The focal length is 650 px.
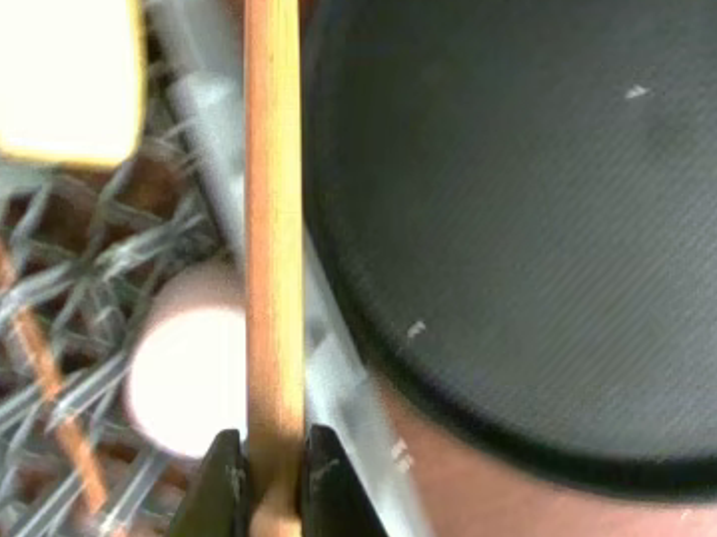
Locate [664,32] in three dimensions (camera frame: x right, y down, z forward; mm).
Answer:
(146, -114, 324)

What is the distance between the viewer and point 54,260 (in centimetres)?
33.7

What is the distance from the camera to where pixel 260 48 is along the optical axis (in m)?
0.083

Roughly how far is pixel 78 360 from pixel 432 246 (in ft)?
0.665

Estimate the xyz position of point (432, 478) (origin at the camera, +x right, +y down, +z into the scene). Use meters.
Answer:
(0.039, 0.115, 0.370)

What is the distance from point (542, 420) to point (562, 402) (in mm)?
14

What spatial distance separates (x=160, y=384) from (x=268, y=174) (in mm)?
187

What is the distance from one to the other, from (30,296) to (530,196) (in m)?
0.272

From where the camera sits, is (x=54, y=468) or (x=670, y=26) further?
(x=54, y=468)

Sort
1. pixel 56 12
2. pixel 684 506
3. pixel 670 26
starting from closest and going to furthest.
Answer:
pixel 56 12
pixel 670 26
pixel 684 506

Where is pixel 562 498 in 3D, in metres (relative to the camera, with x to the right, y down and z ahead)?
(0.109, 0.124, 0.372)

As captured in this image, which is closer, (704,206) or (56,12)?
(56,12)

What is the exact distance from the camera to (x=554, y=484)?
13.74 inches

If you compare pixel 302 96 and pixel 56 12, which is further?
pixel 302 96

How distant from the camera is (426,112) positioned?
332 millimetres

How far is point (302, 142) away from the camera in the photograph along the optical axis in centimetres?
33.6

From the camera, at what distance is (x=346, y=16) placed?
0.322 m

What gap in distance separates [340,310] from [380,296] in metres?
0.025

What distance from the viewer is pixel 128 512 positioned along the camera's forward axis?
1.189 ft

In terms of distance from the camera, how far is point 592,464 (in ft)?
1.182

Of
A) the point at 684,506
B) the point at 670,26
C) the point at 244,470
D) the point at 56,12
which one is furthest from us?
the point at 684,506

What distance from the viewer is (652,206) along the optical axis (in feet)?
1.112

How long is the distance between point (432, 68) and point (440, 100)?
0.65 inches
